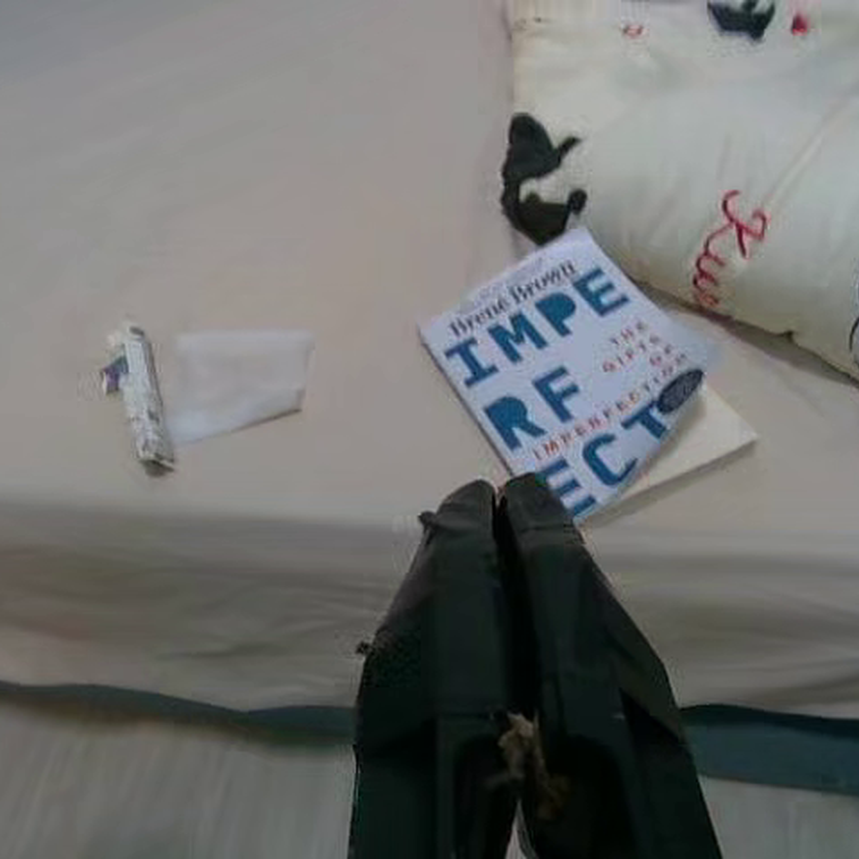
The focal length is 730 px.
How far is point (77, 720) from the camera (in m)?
0.835
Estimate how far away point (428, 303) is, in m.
0.542
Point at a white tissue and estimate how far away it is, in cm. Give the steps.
Location: (235, 380)
Opposite edges: (165, 388), (305, 388)
Span in the image = 305 - 165 = 140 px
True span: about 9.8 cm
Depth = focal length * true span / span in the image = 730 * 9.8 / 140 = 51.1 cm
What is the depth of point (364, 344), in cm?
52.0
